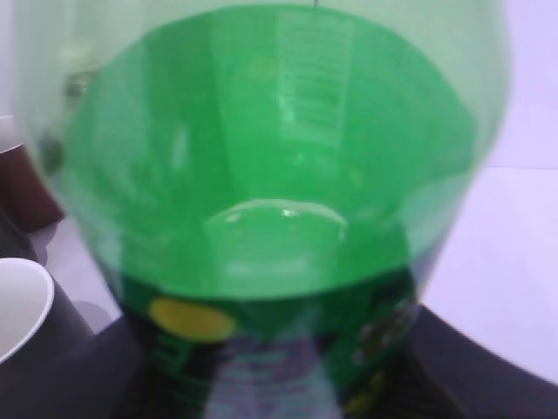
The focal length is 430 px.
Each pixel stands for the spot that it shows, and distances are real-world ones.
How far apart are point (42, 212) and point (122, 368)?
34.3 centimetres

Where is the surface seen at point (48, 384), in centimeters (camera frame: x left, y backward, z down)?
(3.4, -6.3, 2.8)

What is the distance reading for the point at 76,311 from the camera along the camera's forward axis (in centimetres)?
21.0

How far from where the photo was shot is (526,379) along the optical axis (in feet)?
0.207

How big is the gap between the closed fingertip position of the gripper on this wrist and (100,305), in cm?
22.1

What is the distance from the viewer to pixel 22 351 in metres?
0.166

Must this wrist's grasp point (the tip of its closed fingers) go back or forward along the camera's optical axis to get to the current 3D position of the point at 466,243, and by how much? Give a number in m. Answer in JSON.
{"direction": "forward", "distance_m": 0.184}

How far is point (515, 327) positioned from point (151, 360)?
245 millimetres

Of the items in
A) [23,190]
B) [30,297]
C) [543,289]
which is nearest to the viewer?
[30,297]

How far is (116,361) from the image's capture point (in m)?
0.069

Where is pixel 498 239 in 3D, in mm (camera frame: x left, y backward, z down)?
(-154, -306, 33)

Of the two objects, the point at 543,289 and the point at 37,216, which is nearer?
the point at 543,289

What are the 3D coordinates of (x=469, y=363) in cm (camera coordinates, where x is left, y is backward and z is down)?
(-3.0, -6.8, 2.7)

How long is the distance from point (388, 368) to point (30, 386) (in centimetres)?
5.6

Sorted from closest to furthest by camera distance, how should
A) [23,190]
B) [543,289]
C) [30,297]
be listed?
[30,297], [543,289], [23,190]

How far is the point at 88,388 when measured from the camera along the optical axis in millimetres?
62

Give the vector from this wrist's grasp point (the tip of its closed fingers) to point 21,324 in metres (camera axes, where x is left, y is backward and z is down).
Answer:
(0.119, -0.079, 0.035)

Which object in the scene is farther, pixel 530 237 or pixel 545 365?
pixel 530 237

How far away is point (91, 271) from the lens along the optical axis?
0.323 meters

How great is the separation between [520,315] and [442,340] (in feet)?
0.720

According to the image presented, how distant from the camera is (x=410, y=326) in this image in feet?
0.268

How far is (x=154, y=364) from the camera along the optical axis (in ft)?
0.230

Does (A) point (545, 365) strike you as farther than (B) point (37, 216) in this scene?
No

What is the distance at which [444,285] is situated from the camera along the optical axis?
0.915 feet

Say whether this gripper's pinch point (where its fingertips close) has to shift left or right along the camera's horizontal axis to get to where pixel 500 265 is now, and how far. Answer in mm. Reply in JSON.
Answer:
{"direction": "right", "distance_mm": 147}

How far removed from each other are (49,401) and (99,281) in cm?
27.8
